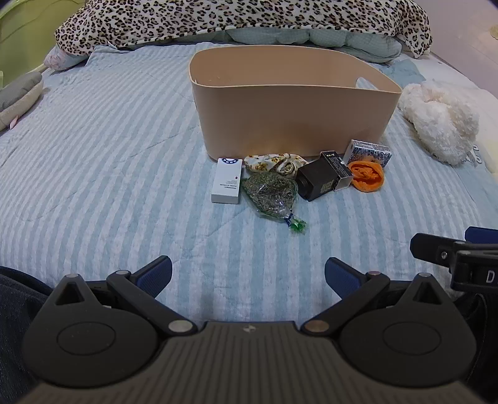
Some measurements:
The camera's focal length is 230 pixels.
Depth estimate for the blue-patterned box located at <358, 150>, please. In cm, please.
28.3 cm
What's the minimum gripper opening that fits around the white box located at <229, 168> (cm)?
3.0 cm
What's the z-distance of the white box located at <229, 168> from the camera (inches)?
11.1 in
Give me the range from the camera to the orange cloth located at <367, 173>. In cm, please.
28.3 cm
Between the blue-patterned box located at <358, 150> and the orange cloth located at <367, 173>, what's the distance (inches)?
1.3 in
